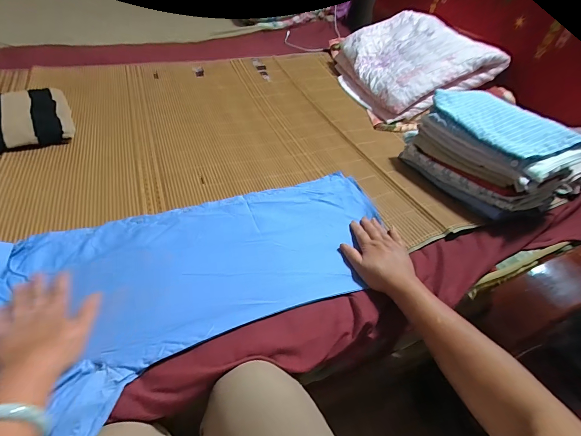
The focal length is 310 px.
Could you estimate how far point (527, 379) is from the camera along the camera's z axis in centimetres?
33.9

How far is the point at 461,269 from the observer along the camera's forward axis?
56.3 centimetres

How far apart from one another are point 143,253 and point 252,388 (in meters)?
0.289

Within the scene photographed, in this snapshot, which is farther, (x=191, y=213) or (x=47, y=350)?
(x=191, y=213)

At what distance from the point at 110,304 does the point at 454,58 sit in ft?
3.486

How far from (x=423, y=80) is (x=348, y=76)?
0.970ft

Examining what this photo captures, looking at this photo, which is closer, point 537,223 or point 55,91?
point 537,223

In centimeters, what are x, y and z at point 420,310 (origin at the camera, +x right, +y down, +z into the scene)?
(18.1, 12.8, 43.7)

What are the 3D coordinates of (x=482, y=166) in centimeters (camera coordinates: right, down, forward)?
(39.2, -10.6, 63.9)

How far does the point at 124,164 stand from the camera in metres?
0.683

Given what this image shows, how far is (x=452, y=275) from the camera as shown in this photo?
550mm

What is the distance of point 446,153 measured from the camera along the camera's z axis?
0.700 meters

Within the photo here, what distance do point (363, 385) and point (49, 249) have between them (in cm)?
85.3

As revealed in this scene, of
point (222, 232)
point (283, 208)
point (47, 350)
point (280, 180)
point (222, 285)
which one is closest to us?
point (47, 350)

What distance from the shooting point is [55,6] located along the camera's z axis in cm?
130.0

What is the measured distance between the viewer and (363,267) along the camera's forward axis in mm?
527

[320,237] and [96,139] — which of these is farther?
[96,139]

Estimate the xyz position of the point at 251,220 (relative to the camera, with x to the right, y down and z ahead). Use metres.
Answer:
(-0.075, 0.004, 0.600)

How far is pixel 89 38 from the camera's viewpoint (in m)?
1.371

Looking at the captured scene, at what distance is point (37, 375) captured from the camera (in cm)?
35.0

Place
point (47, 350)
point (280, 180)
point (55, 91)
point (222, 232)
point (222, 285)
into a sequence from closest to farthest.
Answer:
point (47, 350) < point (222, 285) < point (222, 232) < point (280, 180) < point (55, 91)

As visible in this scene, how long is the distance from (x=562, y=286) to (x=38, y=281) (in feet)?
2.679

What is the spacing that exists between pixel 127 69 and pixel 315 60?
2.200ft
